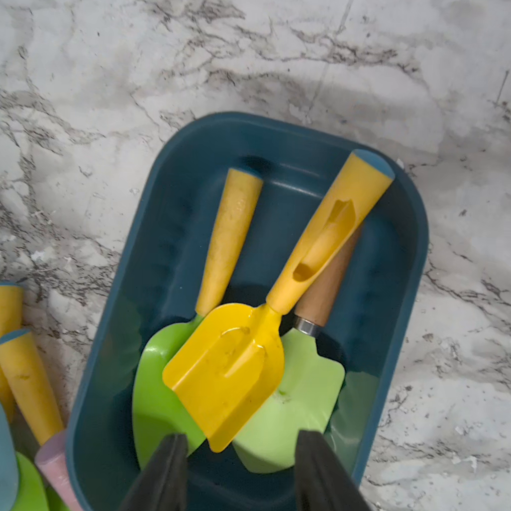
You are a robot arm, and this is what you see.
State whether the yellow handle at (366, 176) lies to the right or left of the yellow shovel as seen in the image.
[1] left [2] right
2
Is the width of the yellow handle small enough for fingers that open to 3.2cm?
[1] No [2] Yes
2
With the yellow shovel as the fixed target, is the yellow handle moved down or up in the image?
[1] up [2] down
2
